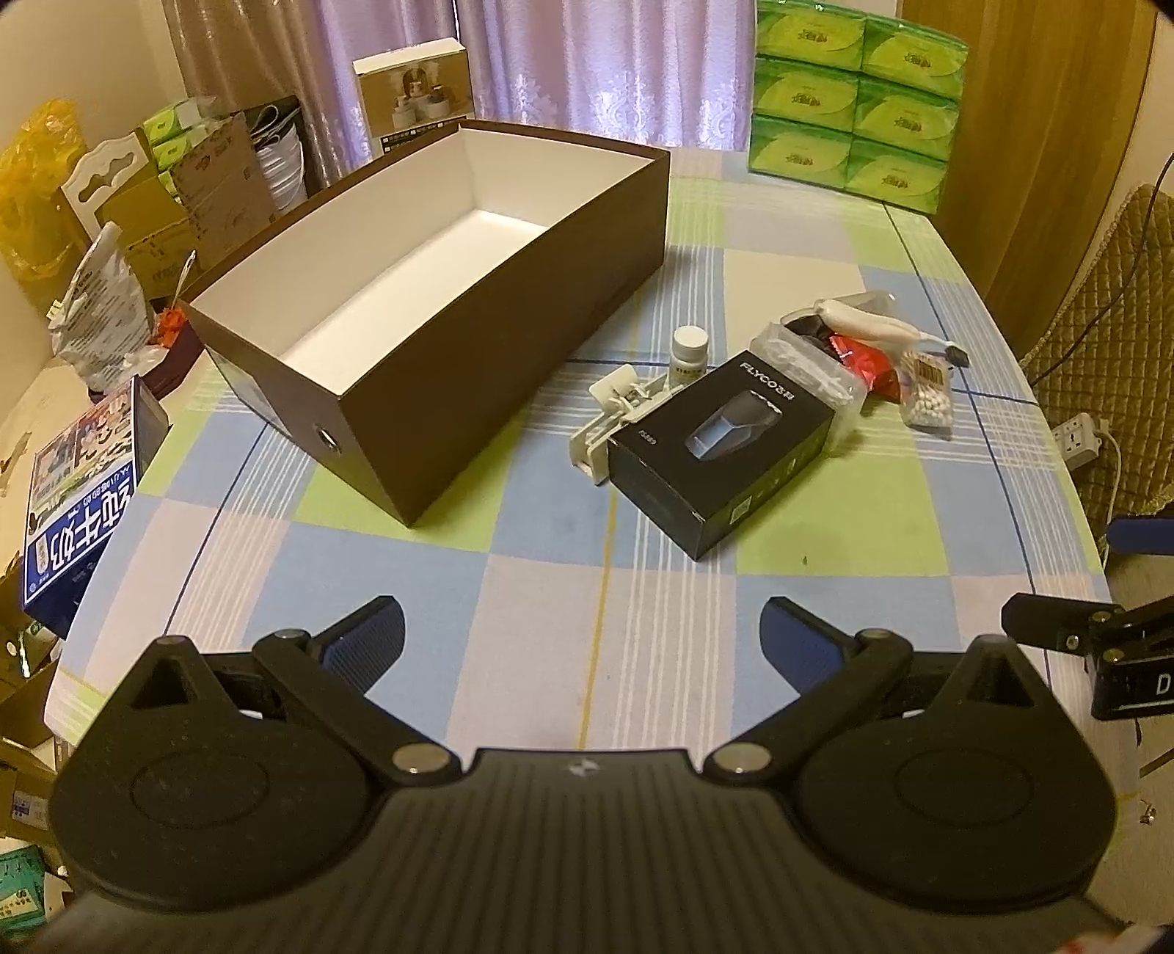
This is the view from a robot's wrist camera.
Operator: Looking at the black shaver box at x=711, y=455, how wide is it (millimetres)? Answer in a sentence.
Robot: The physical width of the black shaver box at x=711, y=455 comes out to 85 millimetres.
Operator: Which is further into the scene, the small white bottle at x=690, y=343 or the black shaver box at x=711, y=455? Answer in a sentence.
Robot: Depth comparison of the small white bottle at x=690, y=343 and the black shaver box at x=711, y=455: the farther is the small white bottle.
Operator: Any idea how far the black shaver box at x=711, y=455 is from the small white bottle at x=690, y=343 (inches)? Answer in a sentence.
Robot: As the crow flies, the black shaver box at x=711, y=455 to the small white bottle at x=690, y=343 is 3.9 inches.
